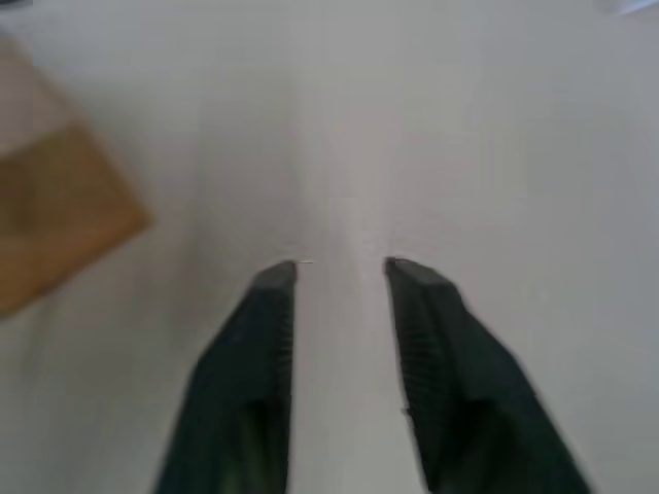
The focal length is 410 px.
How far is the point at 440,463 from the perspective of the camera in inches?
2.59

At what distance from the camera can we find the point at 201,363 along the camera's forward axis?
63 millimetres

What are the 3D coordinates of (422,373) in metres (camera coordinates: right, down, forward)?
(0.018, 0.023, 0.072)

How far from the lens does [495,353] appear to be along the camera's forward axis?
62 mm

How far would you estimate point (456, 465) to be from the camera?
0.064 meters

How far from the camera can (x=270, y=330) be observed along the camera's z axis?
0.219 ft

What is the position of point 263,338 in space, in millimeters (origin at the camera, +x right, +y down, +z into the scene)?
(-10, 15, 66)

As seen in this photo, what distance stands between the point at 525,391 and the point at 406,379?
0.094 feet

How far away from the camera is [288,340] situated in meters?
0.074

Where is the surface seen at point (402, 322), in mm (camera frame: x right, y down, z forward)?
(17, 16, 87)

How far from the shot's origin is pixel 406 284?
82 mm

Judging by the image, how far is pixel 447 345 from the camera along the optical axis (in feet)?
0.207

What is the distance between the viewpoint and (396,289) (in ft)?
0.294
